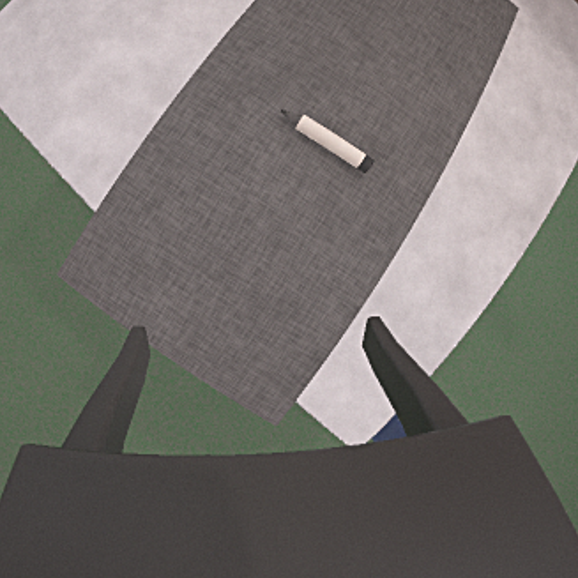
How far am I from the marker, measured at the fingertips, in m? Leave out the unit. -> 0.299
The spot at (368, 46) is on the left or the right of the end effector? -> right
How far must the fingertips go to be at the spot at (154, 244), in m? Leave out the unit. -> 0.284
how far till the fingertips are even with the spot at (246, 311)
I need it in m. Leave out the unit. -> 0.219
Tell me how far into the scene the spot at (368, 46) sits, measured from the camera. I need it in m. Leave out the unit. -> 0.424
